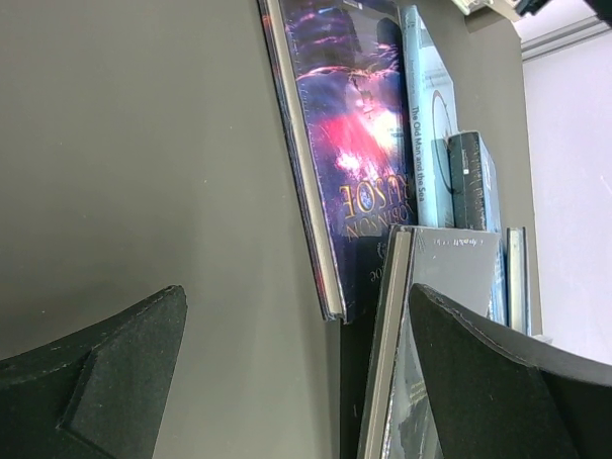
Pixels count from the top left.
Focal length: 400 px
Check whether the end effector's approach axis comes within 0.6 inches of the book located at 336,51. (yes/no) No
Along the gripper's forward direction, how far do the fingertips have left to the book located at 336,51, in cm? 17.1 centimetres along the approach axis.
